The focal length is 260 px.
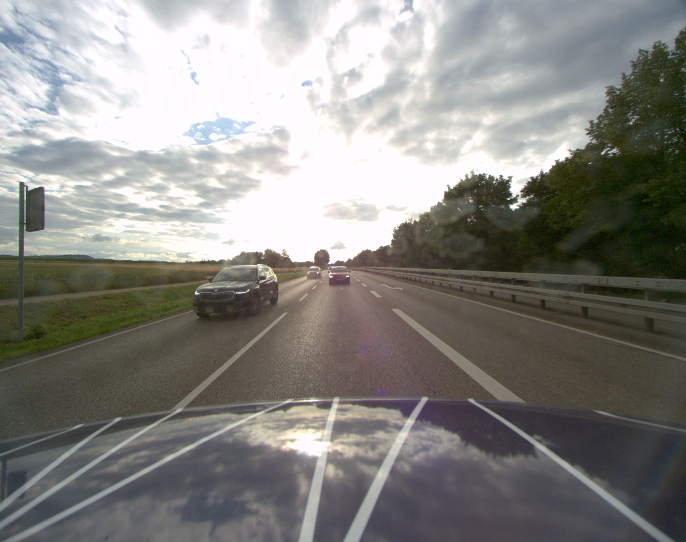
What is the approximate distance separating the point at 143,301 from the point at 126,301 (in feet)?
2.60

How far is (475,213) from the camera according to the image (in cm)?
3220

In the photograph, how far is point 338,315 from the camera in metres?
8.54

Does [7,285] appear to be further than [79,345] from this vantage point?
Yes

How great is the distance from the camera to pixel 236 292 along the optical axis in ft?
25.3

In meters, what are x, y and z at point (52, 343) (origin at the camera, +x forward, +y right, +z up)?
(6.16, -7.00, -1.73)

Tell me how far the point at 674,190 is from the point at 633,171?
6.09 meters

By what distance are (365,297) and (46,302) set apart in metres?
13.9

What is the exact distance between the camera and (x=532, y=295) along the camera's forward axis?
25.5 ft

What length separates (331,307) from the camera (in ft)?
33.7

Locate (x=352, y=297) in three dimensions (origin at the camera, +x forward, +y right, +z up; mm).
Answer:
(12960, 470, -1333)

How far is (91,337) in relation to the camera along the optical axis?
648 centimetres

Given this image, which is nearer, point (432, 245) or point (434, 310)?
point (434, 310)

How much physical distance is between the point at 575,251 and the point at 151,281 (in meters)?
32.8

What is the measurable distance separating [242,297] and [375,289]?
33.7 ft

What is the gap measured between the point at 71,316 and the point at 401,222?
65946mm

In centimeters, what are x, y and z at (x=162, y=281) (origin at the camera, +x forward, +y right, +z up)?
(2061, -1448, -82)

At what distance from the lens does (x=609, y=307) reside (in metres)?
5.63

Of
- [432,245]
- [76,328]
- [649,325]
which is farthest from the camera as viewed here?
[432,245]

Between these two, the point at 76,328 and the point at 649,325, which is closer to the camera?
the point at 649,325

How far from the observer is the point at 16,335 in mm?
6056

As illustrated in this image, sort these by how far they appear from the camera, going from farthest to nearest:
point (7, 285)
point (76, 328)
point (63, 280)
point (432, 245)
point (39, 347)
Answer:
point (432, 245), point (63, 280), point (7, 285), point (76, 328), point (39, 347)

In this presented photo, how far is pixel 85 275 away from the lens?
17.7m
